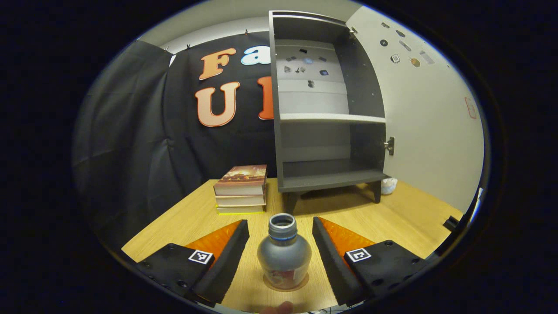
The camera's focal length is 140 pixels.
farther item, the silver bottle seen at (284, 257) vs the wooden worktop seen at (383, 218)	wooden worktop
distance camera to the spot at pixel (296, 161) (inches)	25.9
spatial distance the silver bottle seen at (284, 257) to the spot at pixel (183, 223) (inches)	17.5
